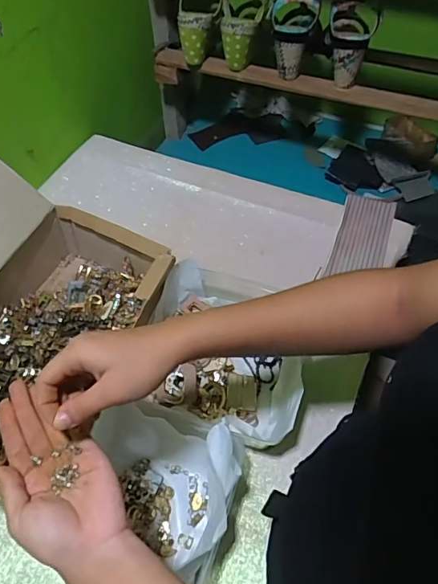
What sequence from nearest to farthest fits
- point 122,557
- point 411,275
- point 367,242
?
point 122,557 < point 411,275 < point 367,242

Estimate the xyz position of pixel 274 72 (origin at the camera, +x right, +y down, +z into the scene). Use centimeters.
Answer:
(10.2, -40.1, 80.8)

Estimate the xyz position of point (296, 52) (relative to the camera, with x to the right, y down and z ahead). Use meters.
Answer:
(0.131, -0.404, 0.743)

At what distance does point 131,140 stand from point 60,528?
87.5 cm

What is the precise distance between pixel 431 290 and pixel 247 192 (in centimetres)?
47.8

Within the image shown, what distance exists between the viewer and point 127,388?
0.346 meters

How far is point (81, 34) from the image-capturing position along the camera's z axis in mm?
804

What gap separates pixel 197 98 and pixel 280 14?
46.5 centimetres

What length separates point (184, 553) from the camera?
0.493 metres

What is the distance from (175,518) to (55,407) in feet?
0.765

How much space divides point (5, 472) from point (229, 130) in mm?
952

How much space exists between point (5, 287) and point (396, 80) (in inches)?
33.27

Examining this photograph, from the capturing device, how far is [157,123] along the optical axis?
1.062m

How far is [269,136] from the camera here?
1.140 metres

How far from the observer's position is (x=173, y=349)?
36.1 centimetres

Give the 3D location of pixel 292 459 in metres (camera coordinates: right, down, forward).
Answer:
(0.085, 0.192, 0.550)

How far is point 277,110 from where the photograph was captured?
1185 mm

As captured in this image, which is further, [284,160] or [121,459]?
[284,160]

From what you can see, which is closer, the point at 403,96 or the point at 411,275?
the point at 411,275

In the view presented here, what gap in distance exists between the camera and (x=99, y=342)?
0.351 m

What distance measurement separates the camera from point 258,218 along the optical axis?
76.1 cm

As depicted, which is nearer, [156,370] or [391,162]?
[156,370]

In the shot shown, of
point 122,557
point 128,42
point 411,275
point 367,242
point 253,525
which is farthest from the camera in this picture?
point 128,42
